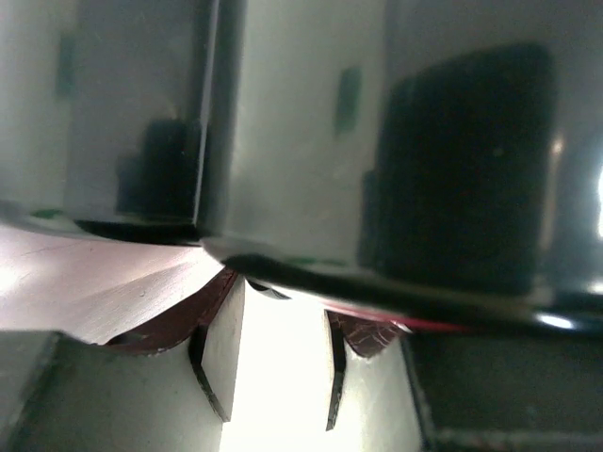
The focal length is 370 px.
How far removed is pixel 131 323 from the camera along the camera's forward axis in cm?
12.8

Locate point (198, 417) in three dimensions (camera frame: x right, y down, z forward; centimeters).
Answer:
(-2.2, 4.2, 8.3)

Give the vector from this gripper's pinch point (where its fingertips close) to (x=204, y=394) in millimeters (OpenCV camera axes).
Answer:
(-16, 23, -61)

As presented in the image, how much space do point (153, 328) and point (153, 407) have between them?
0.024 m

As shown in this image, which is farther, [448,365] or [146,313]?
[146,313]

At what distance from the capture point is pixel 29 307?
9.8 centimetres

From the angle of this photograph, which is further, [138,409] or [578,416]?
[138,409]

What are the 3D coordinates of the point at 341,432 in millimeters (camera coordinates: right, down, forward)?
(11, 46, 82)

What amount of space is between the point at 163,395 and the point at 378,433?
0.116 ft

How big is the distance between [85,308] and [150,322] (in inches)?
1.51

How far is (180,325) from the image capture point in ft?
0.272

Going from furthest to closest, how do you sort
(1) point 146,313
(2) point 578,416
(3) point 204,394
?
(1) point 146,313
(3) point 204,394
(2) point 578,416

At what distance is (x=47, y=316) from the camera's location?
0.336ft

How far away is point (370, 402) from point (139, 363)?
3.4 centimetres

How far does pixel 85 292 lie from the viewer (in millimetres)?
109

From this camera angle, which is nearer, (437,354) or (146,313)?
(437,354)

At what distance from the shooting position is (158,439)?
0.220 feet

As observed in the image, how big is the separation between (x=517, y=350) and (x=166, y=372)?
0.174ft

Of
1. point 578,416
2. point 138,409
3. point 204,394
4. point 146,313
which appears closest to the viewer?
point 578,416

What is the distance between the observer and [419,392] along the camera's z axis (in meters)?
0.039

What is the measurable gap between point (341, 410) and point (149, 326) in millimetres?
46

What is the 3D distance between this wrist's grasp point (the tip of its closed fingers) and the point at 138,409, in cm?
9.5

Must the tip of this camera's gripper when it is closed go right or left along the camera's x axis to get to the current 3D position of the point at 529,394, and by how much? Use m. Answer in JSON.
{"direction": "right", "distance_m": 0.025}

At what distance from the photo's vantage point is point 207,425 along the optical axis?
0.091 m

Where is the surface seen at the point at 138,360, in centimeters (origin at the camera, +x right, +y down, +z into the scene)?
(-2.2, 1.9, 5.2)

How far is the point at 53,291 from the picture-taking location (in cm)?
10.1
